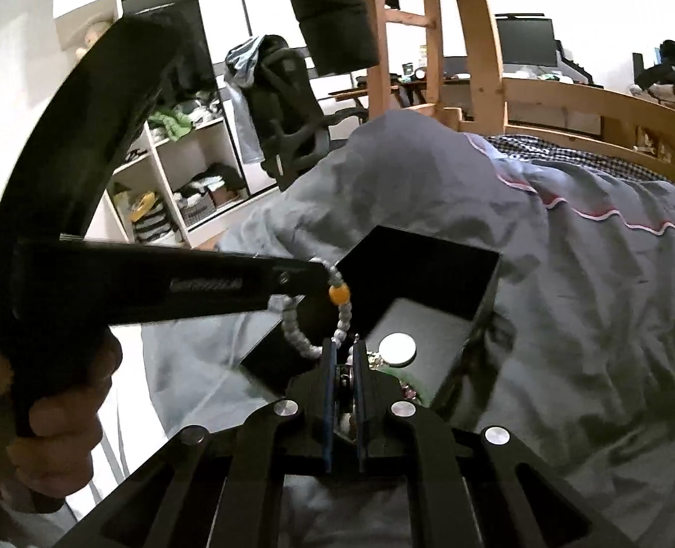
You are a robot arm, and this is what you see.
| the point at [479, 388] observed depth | 190 mm. |
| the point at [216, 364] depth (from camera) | 241 mm. |
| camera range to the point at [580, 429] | 126 mm. |
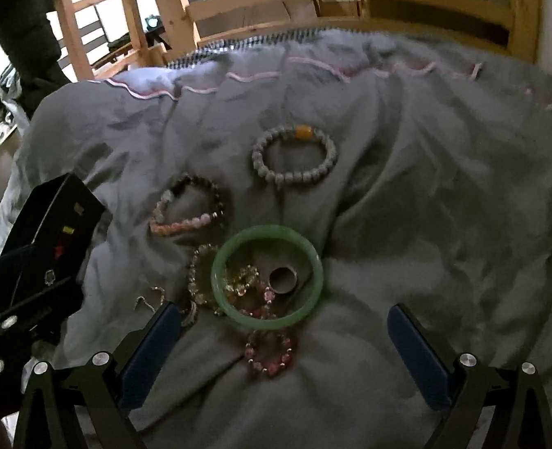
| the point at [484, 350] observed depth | 95 mm. |
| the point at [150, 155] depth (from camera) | 268 mm. |
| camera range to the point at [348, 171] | 182 mm. |
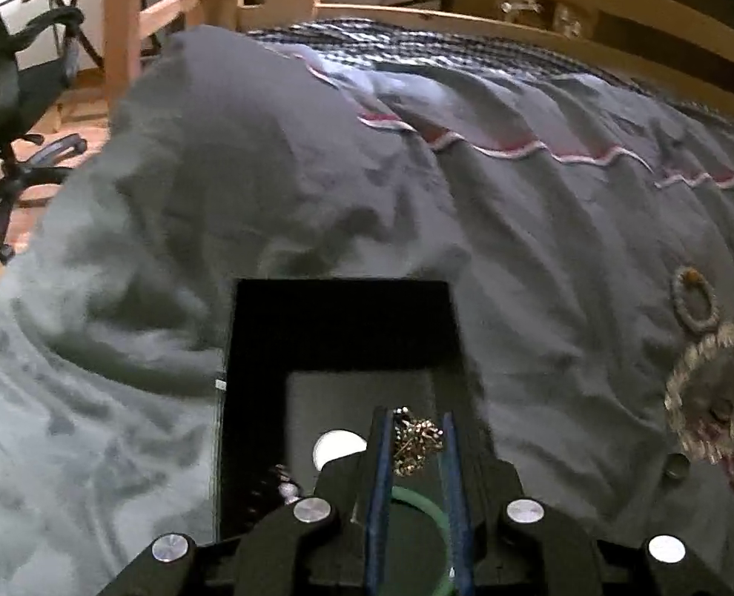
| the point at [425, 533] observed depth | 213 mm. |
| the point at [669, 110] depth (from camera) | 523 mm. |
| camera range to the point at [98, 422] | 208 mm. |
